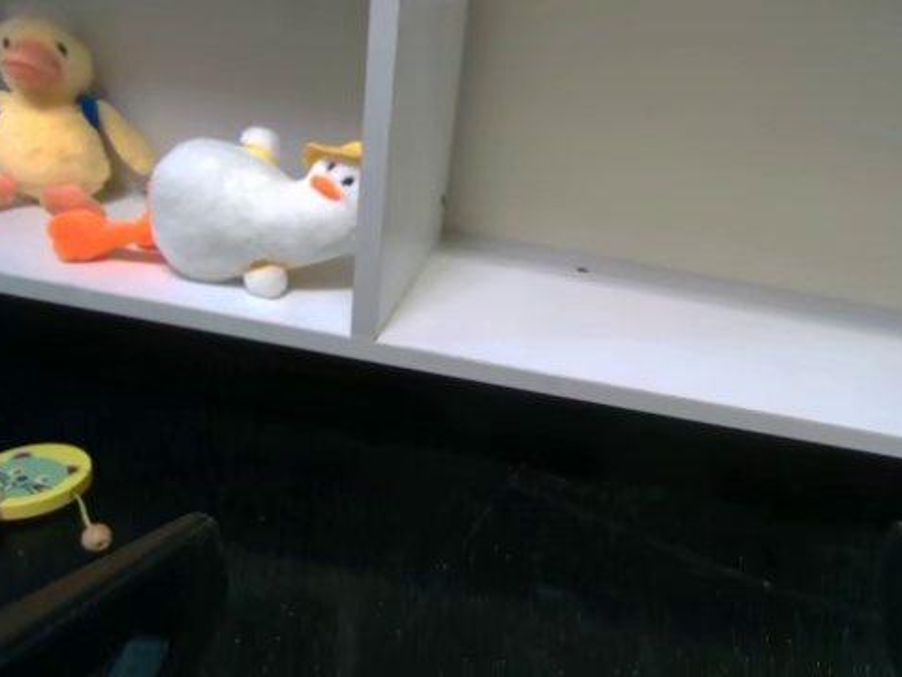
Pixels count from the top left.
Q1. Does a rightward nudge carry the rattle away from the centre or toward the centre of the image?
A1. toward the centre

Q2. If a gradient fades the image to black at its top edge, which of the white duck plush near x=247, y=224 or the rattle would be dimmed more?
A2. the white duck plush

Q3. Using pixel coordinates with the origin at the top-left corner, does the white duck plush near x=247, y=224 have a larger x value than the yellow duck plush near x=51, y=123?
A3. yes

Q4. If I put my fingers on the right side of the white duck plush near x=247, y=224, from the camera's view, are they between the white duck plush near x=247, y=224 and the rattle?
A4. no

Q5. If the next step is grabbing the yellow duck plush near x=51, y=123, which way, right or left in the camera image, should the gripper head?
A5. left

